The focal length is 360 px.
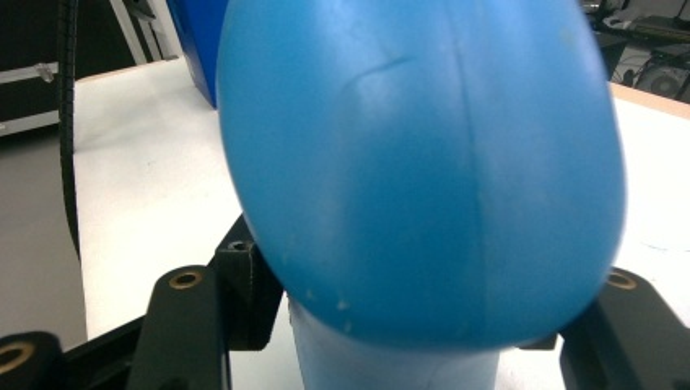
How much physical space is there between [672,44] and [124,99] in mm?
1925

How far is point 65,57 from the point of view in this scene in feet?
0.973

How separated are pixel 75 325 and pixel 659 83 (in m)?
2.032

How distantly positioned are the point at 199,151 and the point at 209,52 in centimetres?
10.9

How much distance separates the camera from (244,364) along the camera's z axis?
0.563 ft

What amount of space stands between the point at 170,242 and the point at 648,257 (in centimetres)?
30.2

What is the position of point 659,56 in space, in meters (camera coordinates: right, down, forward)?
(1.199, -0.528, 1.339)

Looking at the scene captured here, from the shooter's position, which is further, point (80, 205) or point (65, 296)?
point (65, 296)

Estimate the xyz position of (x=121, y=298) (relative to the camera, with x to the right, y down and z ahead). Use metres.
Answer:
(-0.131, 0.061, 0.206)

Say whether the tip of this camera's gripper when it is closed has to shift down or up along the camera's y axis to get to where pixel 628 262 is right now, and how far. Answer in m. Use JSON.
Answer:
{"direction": "down", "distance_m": 0.034}

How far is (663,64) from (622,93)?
128.1 cm

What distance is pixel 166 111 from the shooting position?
0.398 metres

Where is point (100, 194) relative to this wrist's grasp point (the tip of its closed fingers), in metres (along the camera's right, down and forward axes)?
(-0.208, -0.007, 0.173)

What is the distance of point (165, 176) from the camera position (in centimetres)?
29.9

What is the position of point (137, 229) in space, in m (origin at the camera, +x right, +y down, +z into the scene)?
(-0.148, 0.025, 0.250)

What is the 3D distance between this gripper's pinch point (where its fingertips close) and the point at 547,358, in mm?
126

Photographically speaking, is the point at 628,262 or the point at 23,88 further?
the point at 23,88

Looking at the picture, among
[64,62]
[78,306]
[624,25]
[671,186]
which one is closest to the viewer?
[671,186]

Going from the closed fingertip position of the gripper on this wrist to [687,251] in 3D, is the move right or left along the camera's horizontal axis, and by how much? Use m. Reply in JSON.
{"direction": "right", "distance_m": 0.199}

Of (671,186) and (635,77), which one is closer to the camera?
(671,186)

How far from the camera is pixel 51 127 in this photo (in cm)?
177.8

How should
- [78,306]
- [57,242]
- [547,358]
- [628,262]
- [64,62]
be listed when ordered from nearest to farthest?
[547,358] < [628,262] < [64,62] < [78,306] < [57,242]

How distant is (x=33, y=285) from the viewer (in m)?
1.020

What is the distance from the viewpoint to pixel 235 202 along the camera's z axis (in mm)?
268

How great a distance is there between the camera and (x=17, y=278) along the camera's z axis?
3.425 ft

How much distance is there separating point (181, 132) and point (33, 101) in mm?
1699

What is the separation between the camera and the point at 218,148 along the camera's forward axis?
33.0cm
